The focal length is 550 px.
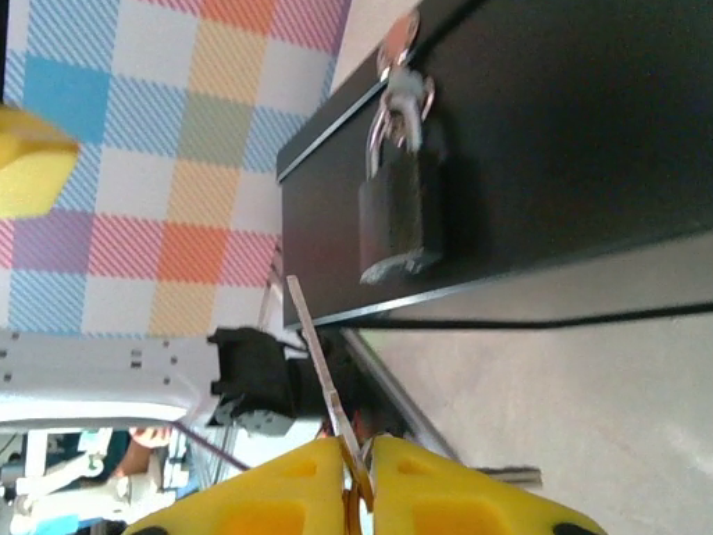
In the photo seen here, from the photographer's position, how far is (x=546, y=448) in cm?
32.7

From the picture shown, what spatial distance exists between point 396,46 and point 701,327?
7.79 inches

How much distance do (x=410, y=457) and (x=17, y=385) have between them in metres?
0.393

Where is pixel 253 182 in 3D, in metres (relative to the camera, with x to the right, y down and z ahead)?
(-0.142, -0.117, 0.752)

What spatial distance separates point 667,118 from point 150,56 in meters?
0.663

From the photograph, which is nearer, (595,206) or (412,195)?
(595,206)

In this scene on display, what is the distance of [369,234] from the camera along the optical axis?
153 millimetres

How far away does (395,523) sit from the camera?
64mm

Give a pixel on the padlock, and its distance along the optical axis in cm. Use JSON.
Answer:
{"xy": [398, 211], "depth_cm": 14.2}

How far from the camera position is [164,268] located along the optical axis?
752mm

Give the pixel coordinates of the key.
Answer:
(317, 345)

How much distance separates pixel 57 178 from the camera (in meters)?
0.132

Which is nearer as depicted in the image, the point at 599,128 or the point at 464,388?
the point at 599,128

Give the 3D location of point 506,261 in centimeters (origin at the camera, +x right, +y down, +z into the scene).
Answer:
(3.3, -0.1, 12.2)

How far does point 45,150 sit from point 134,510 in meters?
1.351

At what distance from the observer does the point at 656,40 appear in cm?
9.3

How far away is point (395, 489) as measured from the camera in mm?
72

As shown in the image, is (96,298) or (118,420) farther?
(96,298)

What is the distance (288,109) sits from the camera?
729 millimetres
